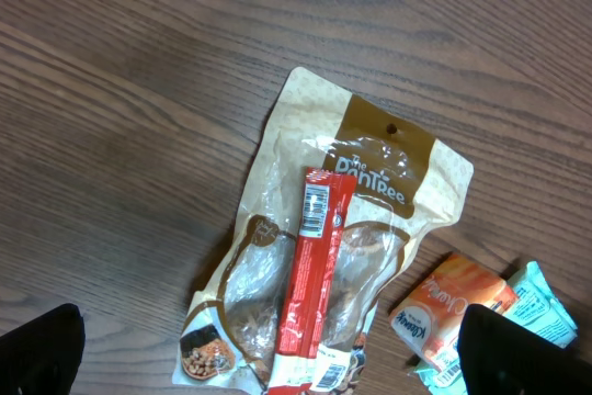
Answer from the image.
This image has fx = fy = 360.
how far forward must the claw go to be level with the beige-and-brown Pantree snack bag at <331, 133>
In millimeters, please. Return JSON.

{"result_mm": 154}

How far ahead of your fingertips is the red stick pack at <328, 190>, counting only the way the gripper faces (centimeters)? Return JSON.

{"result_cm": 13.0}

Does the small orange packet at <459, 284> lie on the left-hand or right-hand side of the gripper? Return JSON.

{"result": "right"}

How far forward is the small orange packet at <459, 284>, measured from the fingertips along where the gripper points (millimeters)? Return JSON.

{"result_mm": 128}

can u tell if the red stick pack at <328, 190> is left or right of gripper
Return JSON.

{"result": "right"}

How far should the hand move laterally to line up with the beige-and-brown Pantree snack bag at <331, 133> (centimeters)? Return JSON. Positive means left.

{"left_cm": -4.3}

